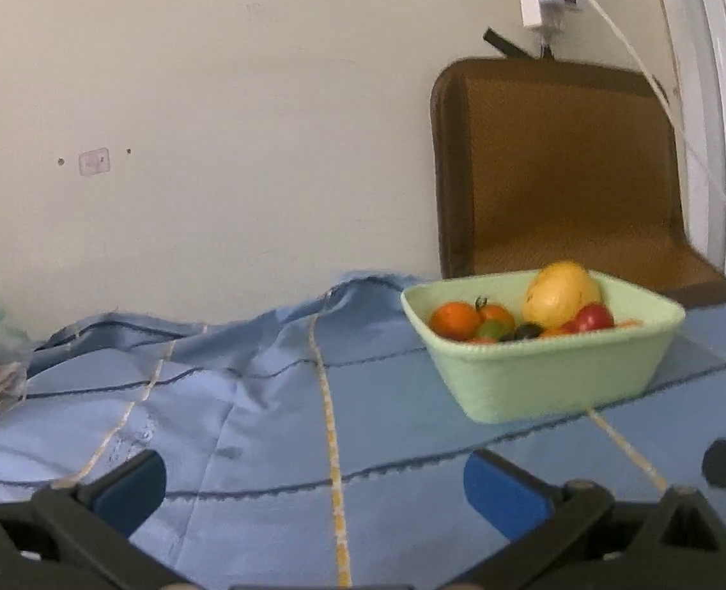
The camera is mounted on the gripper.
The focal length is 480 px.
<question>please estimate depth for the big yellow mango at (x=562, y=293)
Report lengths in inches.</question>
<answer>13.0 inches.</answer>
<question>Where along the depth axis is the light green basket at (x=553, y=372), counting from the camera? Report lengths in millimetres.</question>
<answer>Somewhere near 241 millimetres.</answer>
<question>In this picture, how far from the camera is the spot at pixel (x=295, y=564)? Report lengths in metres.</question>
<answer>Roughly 0.167 metres from the viewpoint.</answer>
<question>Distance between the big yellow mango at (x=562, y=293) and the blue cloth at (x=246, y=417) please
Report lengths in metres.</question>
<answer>I'd say 0.240 metres.</answer>
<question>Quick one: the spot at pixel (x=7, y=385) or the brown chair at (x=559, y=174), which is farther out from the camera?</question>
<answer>My answer is the brown chair at (x=559, y=174).</answer>
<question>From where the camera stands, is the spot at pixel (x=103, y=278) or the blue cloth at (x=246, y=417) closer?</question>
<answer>The blue cloth at (x=246, y=417), I think.</answer>
